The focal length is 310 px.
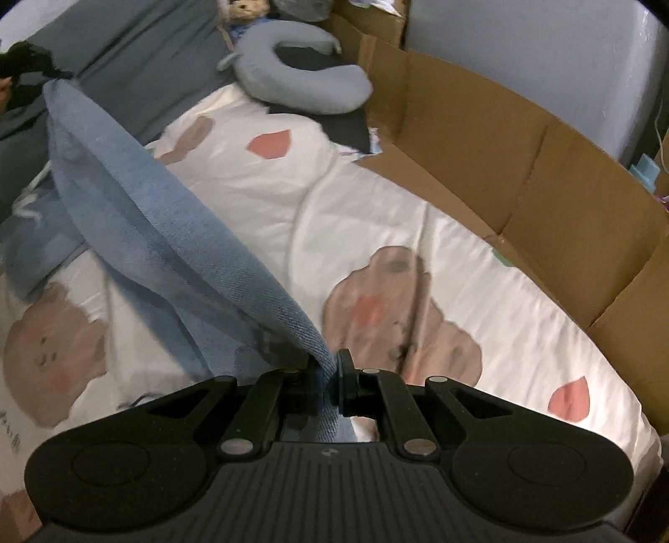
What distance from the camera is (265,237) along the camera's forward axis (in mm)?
387

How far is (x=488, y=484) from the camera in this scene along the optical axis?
4.3 cm

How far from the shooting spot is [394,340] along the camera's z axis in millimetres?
310

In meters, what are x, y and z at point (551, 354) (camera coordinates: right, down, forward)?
(0.259, 0.080, 0.306)

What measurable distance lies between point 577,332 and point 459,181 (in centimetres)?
31.4

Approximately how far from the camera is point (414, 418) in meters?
0.068

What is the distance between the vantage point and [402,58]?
0.459m

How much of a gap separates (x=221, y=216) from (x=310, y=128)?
21.1cm

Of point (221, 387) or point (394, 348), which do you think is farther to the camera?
point (394, 348)

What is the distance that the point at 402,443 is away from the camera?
58 mm

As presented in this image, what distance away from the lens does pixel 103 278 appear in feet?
1.095

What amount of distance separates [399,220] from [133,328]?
1.191 feet

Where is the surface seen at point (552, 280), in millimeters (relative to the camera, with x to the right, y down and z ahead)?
(314, -11, 377)

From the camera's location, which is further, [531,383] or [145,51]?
[145,51]

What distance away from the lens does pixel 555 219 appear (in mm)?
345

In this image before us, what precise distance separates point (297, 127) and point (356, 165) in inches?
4.63

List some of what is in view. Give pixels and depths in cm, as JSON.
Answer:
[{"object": "printed bed sheet", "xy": [376, 217], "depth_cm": 41.7}, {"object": "cardboard box", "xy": [523, 167], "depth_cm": 36.4}]

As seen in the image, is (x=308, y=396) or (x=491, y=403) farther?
(x=308, y=396)
